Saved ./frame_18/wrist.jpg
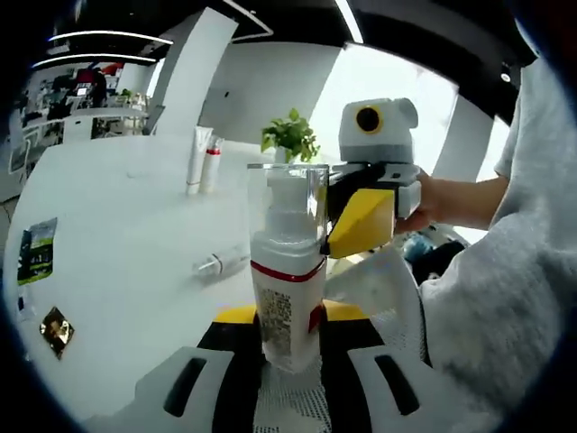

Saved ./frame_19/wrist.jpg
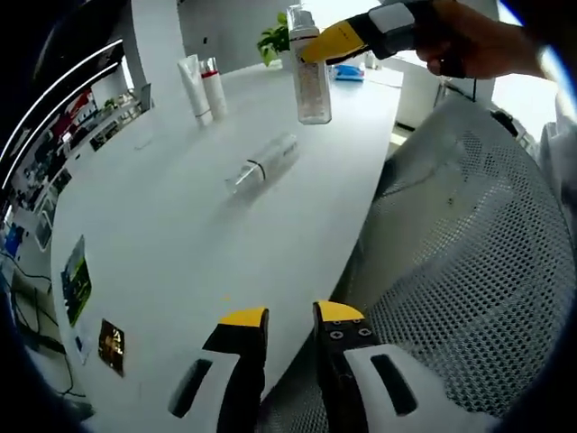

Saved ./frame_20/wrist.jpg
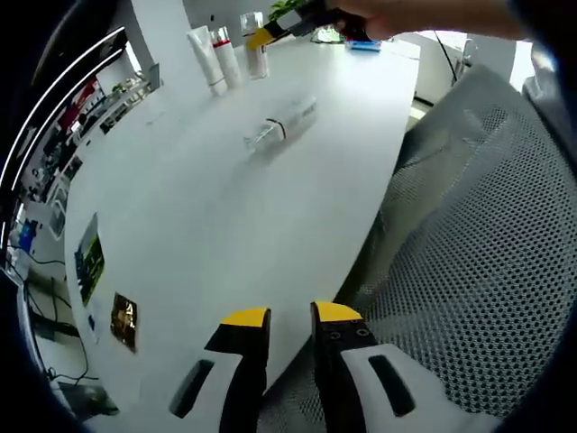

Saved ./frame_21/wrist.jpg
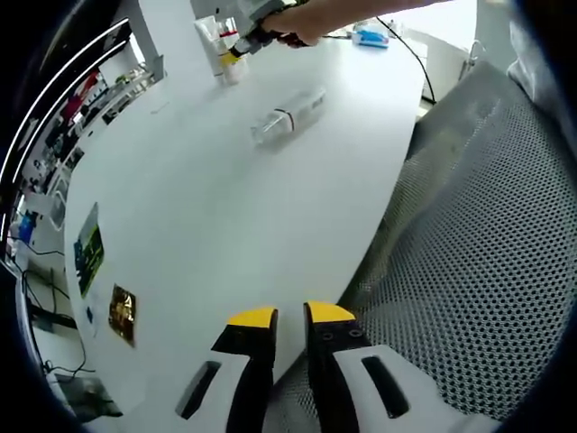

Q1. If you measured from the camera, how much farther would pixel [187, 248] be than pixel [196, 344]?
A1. Approximately 43 mm.

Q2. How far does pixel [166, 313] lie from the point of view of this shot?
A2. Approximately 133 mm.

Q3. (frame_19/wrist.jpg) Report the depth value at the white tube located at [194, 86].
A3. Approximately 297 mm.

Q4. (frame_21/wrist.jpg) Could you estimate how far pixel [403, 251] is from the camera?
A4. Approximately 136 mm.

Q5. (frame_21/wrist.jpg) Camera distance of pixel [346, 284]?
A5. Approximately 133 mm.

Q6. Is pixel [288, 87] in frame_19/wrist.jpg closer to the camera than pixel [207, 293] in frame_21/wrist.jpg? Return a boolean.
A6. False

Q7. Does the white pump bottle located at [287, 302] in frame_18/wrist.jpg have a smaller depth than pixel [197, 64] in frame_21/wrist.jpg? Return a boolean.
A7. True

